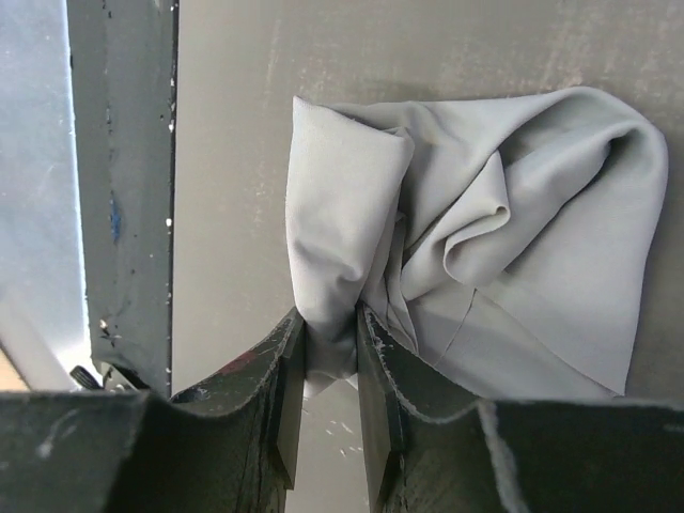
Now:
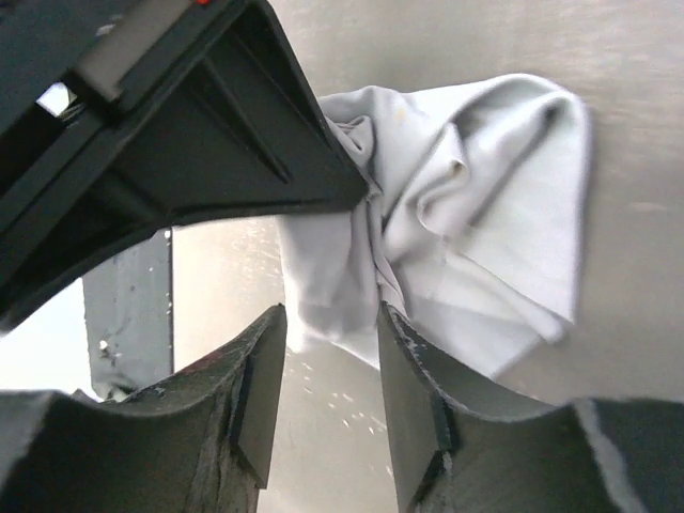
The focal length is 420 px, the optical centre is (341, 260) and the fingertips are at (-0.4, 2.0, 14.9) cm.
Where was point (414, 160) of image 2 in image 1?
[448, 194]
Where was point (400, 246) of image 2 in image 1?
[420, 284]
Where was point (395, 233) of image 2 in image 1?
[416, 270]
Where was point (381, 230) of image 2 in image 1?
[401, 262]
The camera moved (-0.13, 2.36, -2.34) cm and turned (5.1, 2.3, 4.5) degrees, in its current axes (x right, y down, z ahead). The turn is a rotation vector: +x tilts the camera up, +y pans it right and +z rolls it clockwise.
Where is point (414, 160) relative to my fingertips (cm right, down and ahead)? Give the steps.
Same point in image 1: (448, 194)
Lens distortion: small
With the camera's turn undone = (448, 194) rotated by (-5.1, -2.3, -4.5) degrees = (425, 225)
Shift in y = 225 - 160 = 65 px
Pixels from centre = 225 - 260 = -35 px
Depth = (focal length * move down - pixels from centre * move ahead) / shift = (420 * 2.36 - (-35) * (-2.34)) / 65 = (991.2 - 81.9) / 65 = 909.3 / 65 = 14.0 cm
Right of the camera = (x - centre x) * depth / focal length = (414 - 341) * 14.0 / 420 = 2.4 cm
Down from the camera = (y - centre y) * depth / focal length = (160 - 260) * 14.0 / 420 = -3.3 cm
Offset = (right, down, depth) - fingertips = (2.4, -3.3, 14.0) - (-0.4, 2.0, 14.9) = (2.8, -5.3, -0.9) cm
Between the fingers? no
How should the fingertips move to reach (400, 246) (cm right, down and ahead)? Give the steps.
Same point in image 1: (420, 284)
Lens distortion: small
With the camera's turn undone = (420, 284) rotated by (-5.1, -2.3, -4.5) degrees = (406, 316)
Shift in y = 316 - 246 = 70 px
Pixels from centre = 316 - 260 = 56 px
Depth = (focal length * move down - pixels from centre * move ahead) / shift = (420 * 2.36 - 56 * (-2.34)) / 70 = (991.2 - (-131.04)) / 70 = 1122.24 / 70 = 16.0 cm
Right of the camera = (x - centre x) * depth / focal length = (400 - 341) * 16.0 / 420 = 2.2 cm
Down from the camera = (y - centre y) * depth / focal length = (246 - 260) * 16.0 / 420 = -0.5 cm
Offset = (right, down, depth) - fingertips = (2.2, -0.5, 16.0) - (-0.4, 2.0, 14.9) = (2.6, -2.5, 1.1) cm
Between the fingers? no
